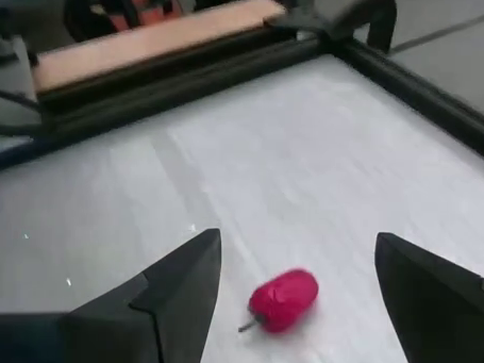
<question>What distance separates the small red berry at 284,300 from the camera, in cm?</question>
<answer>17.5 cm</answer>
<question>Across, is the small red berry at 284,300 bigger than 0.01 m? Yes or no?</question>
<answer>Yes</answer>
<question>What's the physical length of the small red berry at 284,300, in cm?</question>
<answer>4.9 cm</answer>
